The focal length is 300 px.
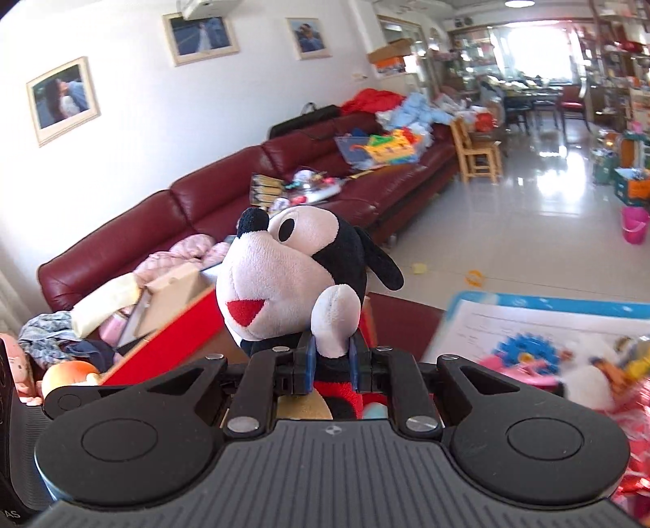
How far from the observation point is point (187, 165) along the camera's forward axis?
67.24 inches

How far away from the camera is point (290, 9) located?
2.028 meters

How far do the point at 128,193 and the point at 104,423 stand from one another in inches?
74.02

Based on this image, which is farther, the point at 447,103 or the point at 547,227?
the point at 447,103

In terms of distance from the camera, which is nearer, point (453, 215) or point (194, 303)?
point (194, 303)

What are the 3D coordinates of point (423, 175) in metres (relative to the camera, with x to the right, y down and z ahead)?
(0.626, -0.625, 1.997)

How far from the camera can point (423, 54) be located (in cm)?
375.6

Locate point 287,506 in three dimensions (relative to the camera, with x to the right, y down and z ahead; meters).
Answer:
(-0.007, 0.039, 0.038)

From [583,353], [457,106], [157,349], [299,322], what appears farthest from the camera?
[457,106]

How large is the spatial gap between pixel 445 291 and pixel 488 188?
4.558ft

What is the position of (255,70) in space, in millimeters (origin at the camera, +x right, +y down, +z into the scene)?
(-596, -1496, 1944)

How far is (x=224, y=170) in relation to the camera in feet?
5.649

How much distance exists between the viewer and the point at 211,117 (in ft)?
5.831

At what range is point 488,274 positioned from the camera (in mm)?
1379

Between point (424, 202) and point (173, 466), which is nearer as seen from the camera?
point (173, 466)

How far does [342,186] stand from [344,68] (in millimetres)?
1657

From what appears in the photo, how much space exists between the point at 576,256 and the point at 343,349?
1686 mm

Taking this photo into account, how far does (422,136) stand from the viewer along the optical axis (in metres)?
2.042

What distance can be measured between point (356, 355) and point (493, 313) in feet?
1.784

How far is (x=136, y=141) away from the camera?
1452mm

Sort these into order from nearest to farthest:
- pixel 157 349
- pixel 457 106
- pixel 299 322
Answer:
pixel 299 322 < pixel 157 349 < pixel 457 106

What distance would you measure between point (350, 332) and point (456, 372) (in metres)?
0.055

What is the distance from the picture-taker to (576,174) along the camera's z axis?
2015 mm
